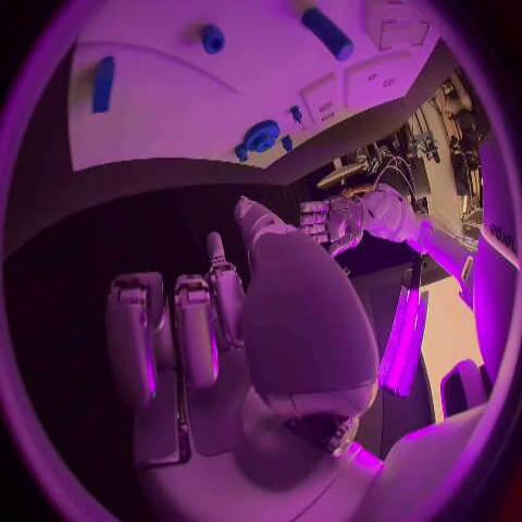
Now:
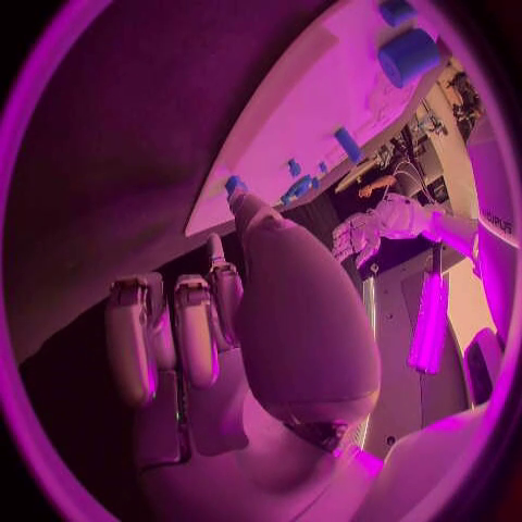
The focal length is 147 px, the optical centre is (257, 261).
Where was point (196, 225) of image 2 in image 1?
[89, 150]
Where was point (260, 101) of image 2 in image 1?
out of view
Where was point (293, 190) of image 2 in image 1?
[250, 136]
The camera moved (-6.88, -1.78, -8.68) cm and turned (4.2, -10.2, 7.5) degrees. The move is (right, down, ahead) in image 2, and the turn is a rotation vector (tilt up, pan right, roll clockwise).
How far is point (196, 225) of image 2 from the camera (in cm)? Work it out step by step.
Match in image 1: (89, 150)
Lens distortion: too large to triangulate
Depth ≈ 18.4 cm
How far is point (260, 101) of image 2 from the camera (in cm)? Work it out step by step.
Match in image 1: out of view, so can't triangulate
Depth ≈ 7.1 cm
